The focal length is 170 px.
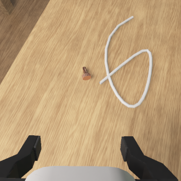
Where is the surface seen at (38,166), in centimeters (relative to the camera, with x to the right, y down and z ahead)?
(-9.7, 14.0, 30.7)

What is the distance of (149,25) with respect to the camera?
423 millimetres

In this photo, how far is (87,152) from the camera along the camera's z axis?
1.023 feet

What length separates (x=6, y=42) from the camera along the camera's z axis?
165.2cm

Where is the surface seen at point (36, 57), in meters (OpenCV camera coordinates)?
(-0.134, -0.082, 0.408)

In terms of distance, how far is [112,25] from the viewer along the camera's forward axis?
0.431m

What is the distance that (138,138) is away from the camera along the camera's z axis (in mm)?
316

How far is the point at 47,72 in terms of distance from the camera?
0.388 metres

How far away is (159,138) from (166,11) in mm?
320

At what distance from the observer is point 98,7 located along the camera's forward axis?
460 mm

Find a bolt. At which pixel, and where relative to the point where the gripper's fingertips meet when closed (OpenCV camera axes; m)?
(86, 75), offset (0.000, -0.085, 0.187)

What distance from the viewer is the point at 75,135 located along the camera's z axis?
1.070 feet

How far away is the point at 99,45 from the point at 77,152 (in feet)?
0.808
